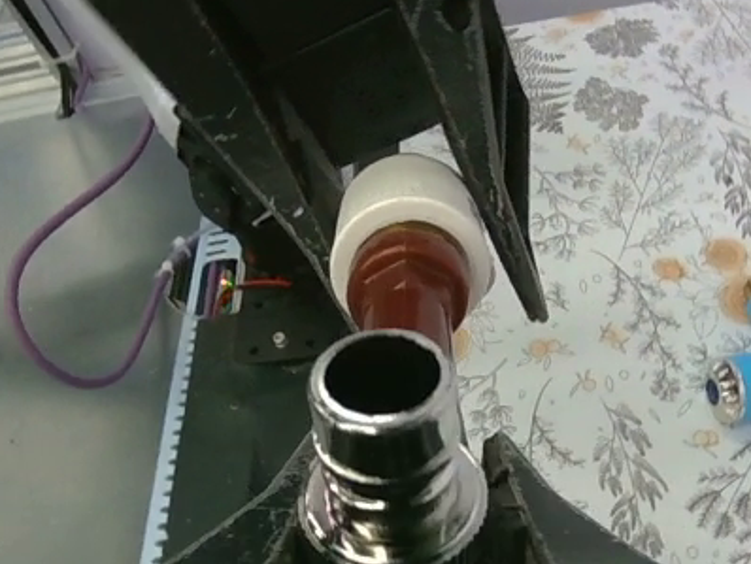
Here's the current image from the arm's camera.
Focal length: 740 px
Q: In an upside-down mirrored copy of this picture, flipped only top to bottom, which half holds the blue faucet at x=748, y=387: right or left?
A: right
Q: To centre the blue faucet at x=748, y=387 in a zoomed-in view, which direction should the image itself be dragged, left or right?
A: left
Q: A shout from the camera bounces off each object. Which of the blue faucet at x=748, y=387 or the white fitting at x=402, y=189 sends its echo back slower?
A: the blue faucet
